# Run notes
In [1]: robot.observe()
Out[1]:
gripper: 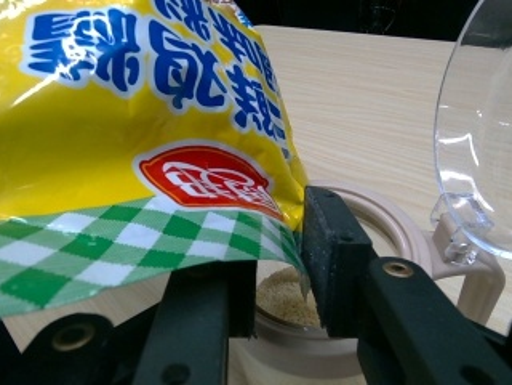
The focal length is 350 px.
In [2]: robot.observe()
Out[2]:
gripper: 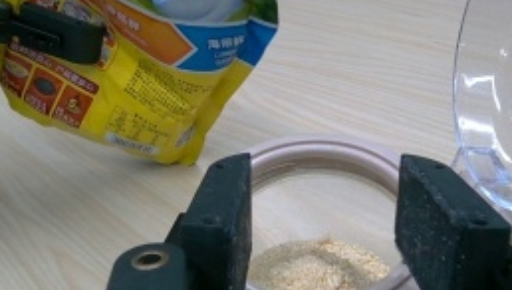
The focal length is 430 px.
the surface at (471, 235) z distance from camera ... 2.6 inches
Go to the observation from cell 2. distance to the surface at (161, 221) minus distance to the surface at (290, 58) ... -6.0 inches
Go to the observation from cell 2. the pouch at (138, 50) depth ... 9.6 inches
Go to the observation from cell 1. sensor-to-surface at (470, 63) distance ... 4.6 inches
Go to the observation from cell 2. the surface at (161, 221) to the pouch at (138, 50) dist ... 4.0 inches
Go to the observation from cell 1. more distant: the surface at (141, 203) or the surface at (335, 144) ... the surface at (335, 144)
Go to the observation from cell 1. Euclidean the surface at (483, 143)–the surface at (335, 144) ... 8.8 inches
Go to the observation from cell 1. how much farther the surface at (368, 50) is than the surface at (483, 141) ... 15.4 inches
